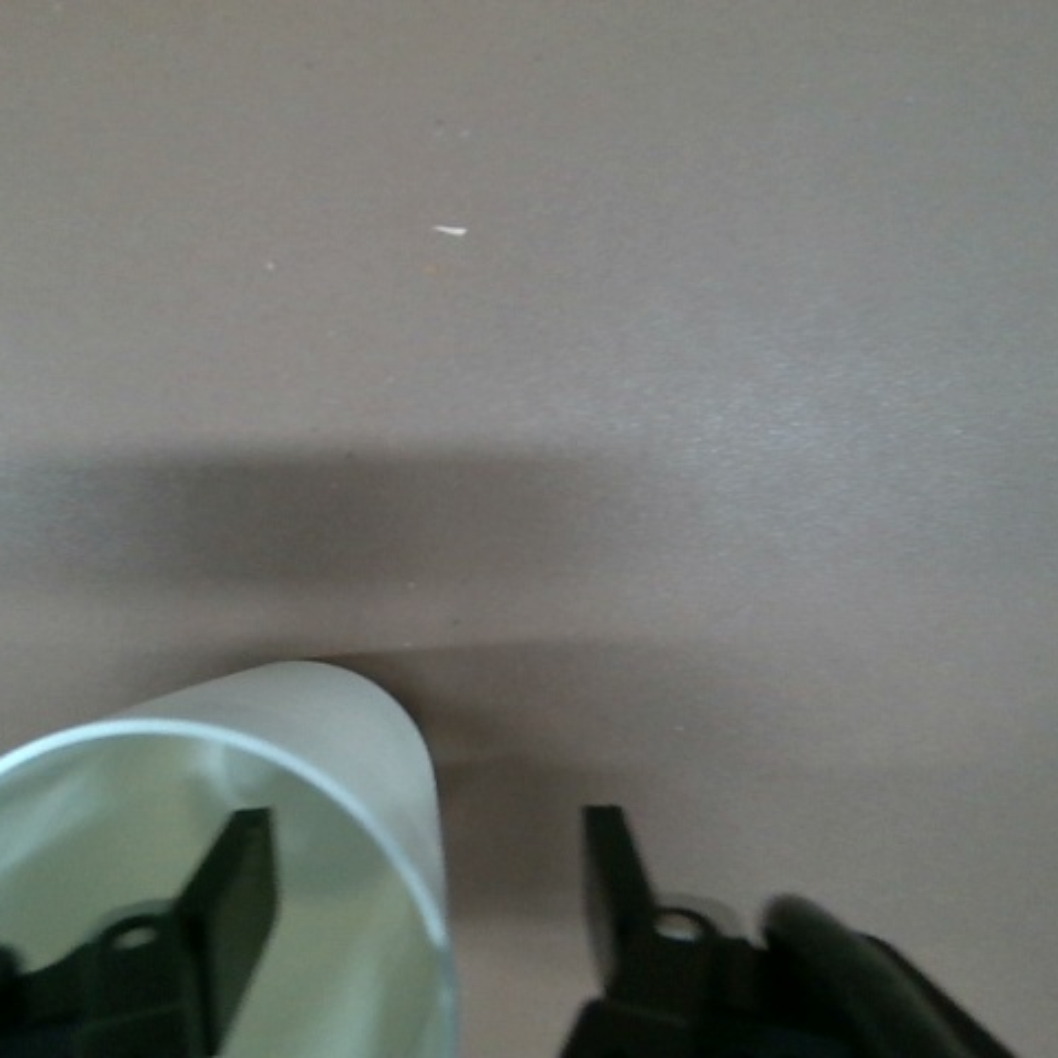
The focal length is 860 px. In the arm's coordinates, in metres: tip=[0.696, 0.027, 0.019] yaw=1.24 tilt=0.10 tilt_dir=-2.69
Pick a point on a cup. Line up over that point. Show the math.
Cup: at (98, 816)
Spot straight below the gripper: (433, 802)
Gap right in the picture ≈ -0.059 m
Gap up in the picture ≈ 0.008 m
Picture right, in the arm's axes = (cos(yaw), sin(yaw)) = (cos(1.24), sin(1.24)) = (0.325, 0.946)
Picture up, in the arm's axes = (-sin(yaw), cos(yaw)) = (-0.946, 0.325)
Move = gap right · picture right + gap up · picture up = -0.059 · (0.325, 0.946) + 0.008 · (-0.946, 0.325) = (-0.027, -0.053) m
Goal = tip + move = (0.696, 0.027) + (-0.027, -0.053) = (0.669, -0.026) m
Length of the move = √((-0.027)² + (-0.053)²) = 0.059 m
Lined up before the move (within 0.02 m)? 0.059 ≥ 0.02, so no
